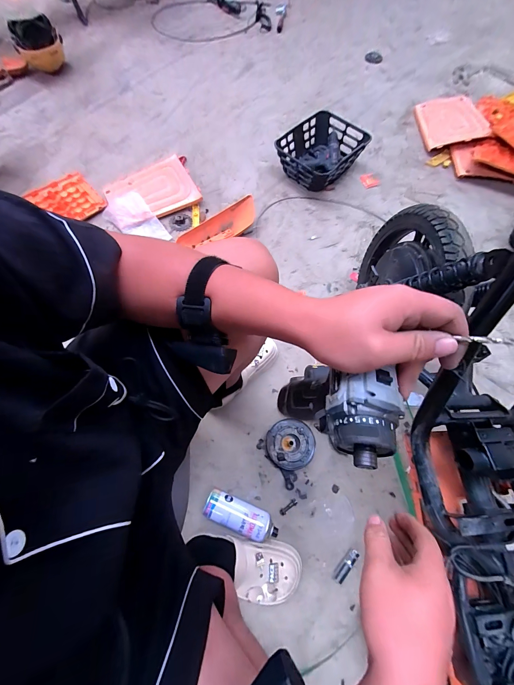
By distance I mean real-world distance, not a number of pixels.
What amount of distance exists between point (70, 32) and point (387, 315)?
8.151 feet

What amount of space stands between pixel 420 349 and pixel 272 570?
657 mm

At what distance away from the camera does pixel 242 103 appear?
1.40 m

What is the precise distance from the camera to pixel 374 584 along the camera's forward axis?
234mm

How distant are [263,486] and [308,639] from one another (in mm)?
328

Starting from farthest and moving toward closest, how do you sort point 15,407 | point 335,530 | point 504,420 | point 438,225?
point 335,530
point 438,225
point 504,420
point 15,407

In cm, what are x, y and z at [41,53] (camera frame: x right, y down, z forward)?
(-98.3, -132.1, 125.1)

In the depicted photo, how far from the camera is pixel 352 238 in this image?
108.2 centimetres

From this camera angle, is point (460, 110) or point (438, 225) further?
point (460, 110)

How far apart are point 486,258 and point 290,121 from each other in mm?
1513

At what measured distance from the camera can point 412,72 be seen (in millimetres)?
1563

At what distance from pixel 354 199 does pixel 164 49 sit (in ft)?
4.63

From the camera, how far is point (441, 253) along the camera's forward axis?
1.890ft

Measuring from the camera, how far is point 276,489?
0.74m

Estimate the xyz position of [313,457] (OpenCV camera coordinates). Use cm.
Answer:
(15.4, 31.3, 74.8)

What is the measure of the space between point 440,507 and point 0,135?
2045 mm

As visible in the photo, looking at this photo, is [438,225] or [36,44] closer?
[438,225]

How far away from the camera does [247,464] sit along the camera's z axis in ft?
2.51

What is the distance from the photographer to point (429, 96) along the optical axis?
58.78 inches

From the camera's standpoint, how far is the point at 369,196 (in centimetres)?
118.2

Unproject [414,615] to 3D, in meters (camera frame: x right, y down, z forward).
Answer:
(0.122, 0.211, 0.212)

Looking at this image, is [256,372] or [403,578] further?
[256,372]

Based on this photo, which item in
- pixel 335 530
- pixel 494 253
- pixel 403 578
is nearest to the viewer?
pixel 403 578
